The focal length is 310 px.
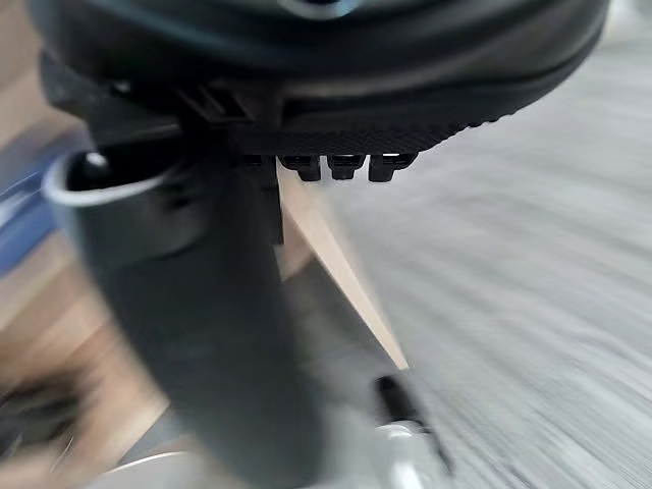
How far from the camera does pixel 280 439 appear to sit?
0.087 meters

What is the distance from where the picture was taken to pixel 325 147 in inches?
2.71

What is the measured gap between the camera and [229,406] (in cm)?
7.4

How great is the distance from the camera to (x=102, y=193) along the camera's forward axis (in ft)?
0.157

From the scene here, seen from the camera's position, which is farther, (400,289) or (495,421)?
(400,289)

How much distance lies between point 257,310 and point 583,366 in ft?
2.220

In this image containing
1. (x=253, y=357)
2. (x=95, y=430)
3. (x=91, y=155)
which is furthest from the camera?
(x=95, y=430)

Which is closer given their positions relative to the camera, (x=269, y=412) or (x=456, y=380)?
(x=269, y=412)

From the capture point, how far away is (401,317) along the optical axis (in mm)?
689

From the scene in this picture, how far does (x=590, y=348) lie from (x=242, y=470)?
674mm

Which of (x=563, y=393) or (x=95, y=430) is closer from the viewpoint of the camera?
(x=563, y=393)

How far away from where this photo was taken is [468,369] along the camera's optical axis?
1.943 ft

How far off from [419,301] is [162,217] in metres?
0.692

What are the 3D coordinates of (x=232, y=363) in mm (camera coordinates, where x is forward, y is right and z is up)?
(68, -22, -26)

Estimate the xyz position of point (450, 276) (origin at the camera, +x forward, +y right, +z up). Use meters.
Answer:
(0.694, 0.269, -0.066)

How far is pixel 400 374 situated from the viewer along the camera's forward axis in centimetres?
63.1

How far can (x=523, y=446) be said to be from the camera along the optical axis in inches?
19.96

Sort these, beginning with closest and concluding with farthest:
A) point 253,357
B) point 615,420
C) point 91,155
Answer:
point 91,155 → point 253,357 → point 615,420

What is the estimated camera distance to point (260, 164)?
0.235 feet

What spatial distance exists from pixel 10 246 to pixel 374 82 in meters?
0.700

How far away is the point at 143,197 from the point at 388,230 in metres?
0.792

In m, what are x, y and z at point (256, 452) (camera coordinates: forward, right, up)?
(0.084, -0.021, -0.057)
